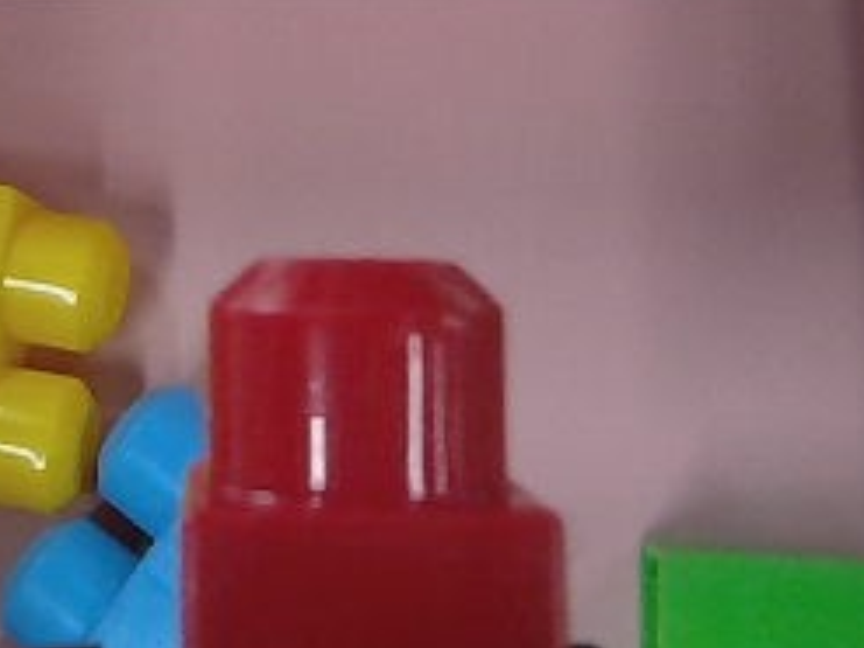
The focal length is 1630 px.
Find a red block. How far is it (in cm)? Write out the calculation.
Position in the image: (376, 590)
Edge pixels: (183, 623), (564, 623)
Size in the image = 564 - 183 = 381 px
Real size ≈ 3.4 cm
Depth = focal length × real size / size in the image = 1630 × 3.4 / 381 = 14.5 cm
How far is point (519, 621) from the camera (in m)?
0.143
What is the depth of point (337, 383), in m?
0.148
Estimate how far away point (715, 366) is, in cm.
31.7
